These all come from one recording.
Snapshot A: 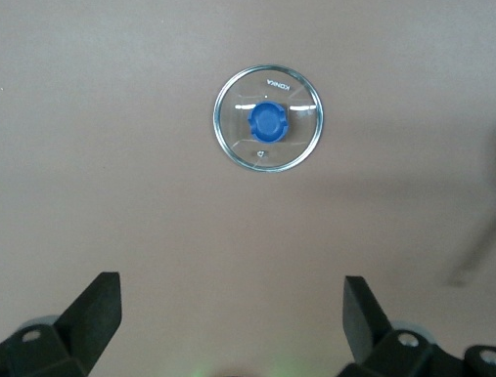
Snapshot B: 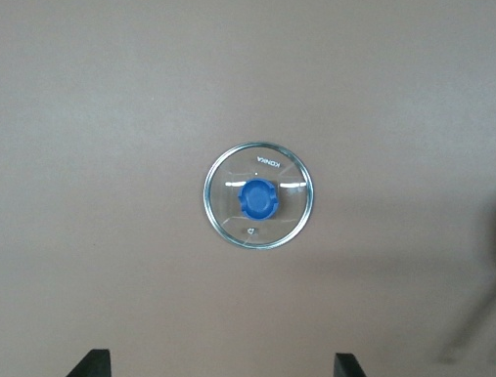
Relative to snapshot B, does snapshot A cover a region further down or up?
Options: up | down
down
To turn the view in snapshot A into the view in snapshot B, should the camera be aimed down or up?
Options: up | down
up
